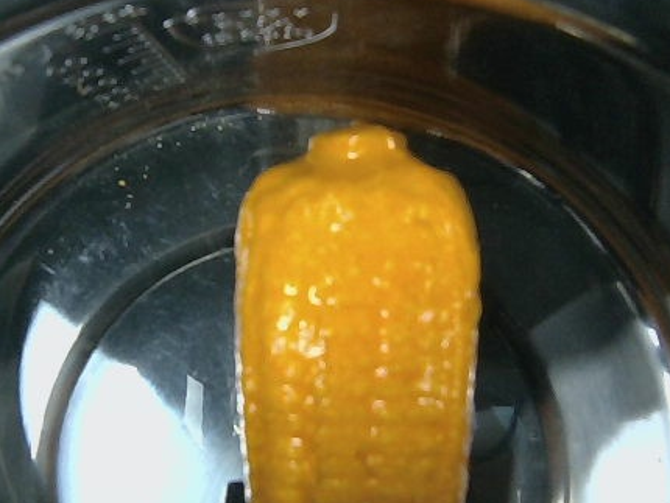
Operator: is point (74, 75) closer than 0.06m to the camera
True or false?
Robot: false
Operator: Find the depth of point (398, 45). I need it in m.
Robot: 0.129m
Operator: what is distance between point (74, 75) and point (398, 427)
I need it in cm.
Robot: 8.0cm
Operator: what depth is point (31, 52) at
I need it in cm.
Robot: 10.9cm
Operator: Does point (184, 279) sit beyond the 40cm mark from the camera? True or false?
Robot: false
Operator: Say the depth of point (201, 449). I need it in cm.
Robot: 17.0cm
